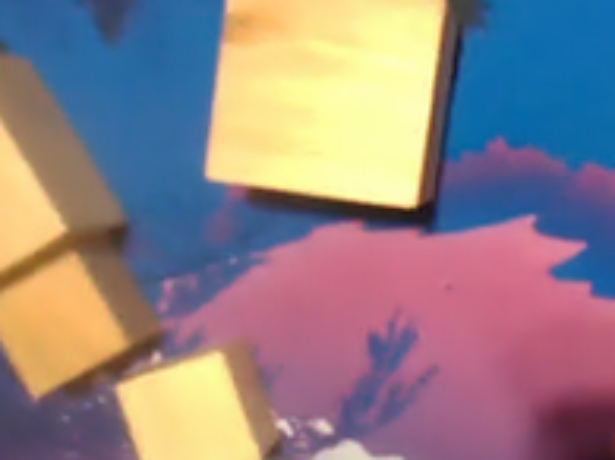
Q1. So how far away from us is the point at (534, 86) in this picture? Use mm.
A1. Approx. 371 millimeters

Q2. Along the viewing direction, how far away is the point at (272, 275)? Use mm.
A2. Approx. 384 millimeters

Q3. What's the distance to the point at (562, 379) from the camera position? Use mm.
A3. Approx. 374 millimeters

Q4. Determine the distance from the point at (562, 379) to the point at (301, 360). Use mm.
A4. Approx. 71 millimeters

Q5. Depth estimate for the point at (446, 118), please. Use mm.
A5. Approx. 374 millimeters

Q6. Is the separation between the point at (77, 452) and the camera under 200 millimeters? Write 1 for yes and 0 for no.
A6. 0

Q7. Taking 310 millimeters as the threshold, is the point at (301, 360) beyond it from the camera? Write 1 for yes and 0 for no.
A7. 1

